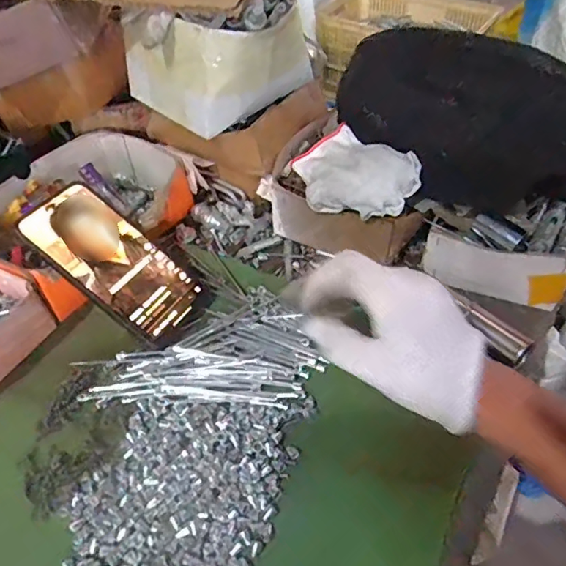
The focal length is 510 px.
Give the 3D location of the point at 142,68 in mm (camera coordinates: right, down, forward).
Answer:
(-134, -205, 485)

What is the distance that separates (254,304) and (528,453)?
246mm

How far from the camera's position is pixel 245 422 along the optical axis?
387 mm

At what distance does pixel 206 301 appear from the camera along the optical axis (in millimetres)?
463

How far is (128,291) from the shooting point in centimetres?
43.8

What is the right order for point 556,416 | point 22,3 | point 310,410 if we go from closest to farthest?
1. point 556,416
2. point 310,410
3. point 22,3

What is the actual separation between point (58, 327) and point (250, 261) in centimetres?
18.3

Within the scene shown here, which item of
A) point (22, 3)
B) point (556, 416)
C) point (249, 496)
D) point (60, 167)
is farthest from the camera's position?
point (60, 167)

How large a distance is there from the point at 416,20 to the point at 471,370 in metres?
1.54

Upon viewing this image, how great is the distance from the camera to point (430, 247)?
0.45 metres

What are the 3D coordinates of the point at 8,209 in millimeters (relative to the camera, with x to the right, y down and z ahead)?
(-266, -71, 502)

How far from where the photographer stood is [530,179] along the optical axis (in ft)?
1.48

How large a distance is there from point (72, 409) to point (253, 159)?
0.901 feet

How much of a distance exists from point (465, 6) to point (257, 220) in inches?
51.19

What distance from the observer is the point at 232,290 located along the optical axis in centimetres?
47.1

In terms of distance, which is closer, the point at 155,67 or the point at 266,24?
the point at 266,24

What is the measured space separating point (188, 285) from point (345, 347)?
0.672 feet

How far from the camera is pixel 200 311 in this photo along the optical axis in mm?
457

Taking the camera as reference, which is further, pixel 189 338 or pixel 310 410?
pixel 189 338

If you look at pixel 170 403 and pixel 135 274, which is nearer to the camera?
pixel 170 403

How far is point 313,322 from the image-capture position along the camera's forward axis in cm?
31.0

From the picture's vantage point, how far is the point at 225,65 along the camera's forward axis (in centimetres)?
41.8

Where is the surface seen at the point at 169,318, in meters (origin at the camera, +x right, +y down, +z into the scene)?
(-0.097, 0.030, 0.443)
